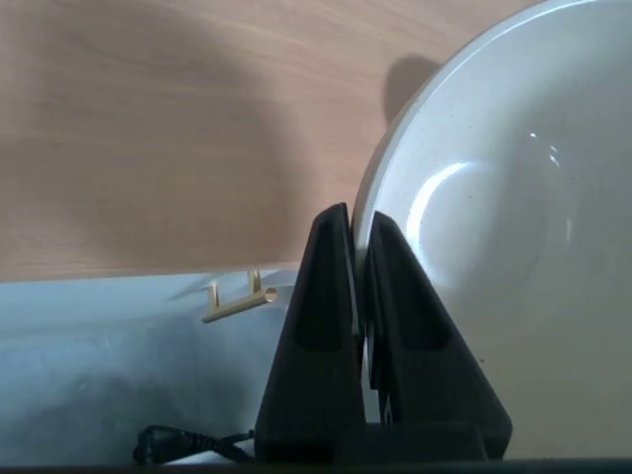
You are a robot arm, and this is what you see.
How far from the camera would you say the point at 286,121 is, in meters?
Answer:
It's 0.260 m away.
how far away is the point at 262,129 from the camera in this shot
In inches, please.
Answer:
Depth: 9.7 in.
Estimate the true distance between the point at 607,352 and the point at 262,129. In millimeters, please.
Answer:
I'd say 197 mm.
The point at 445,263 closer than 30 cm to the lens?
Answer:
yes
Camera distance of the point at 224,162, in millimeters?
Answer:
Approximately 225 mm.
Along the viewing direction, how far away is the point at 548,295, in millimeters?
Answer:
Around 169 mm.
